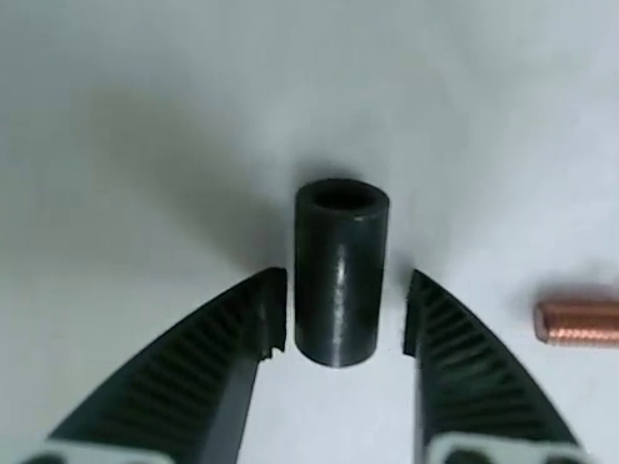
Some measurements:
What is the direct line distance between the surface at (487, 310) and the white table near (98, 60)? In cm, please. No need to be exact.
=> 10 centimeters
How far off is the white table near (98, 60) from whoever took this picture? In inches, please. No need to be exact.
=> 4 inches
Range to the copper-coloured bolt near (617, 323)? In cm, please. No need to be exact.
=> 12 centimeters
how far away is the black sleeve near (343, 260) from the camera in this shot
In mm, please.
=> 110 millimeters
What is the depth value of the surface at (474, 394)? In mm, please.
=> 91 millimeters
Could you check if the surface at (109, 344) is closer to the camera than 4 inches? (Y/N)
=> N
